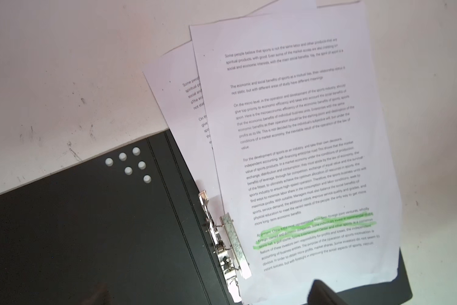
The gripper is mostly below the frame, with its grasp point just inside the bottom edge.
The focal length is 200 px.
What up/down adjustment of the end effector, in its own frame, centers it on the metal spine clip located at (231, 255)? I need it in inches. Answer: down: 3.7 in
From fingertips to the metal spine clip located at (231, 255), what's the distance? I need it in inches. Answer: ~6.0 in
